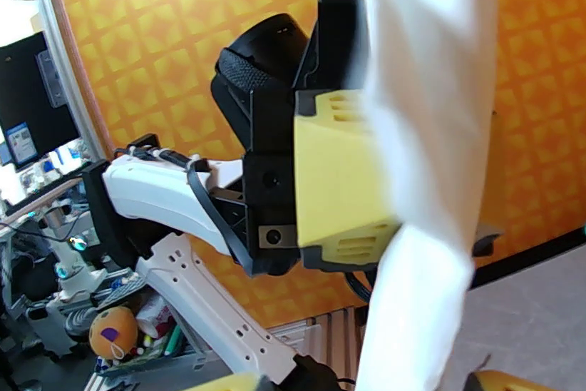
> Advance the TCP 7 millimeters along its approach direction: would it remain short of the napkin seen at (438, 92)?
yes
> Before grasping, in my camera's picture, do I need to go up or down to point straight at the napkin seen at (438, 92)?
up
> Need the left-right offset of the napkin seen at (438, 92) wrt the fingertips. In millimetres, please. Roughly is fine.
right: 11 millimeters
